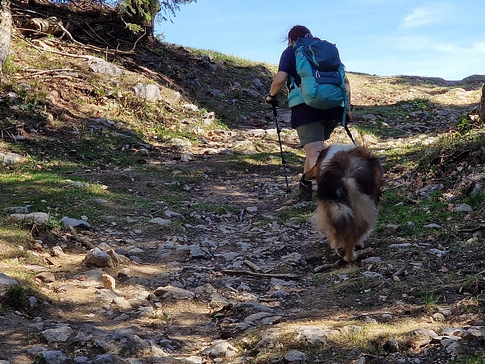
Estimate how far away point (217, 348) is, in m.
3.64
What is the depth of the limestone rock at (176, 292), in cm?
455.9
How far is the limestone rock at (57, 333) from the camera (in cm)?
358.4
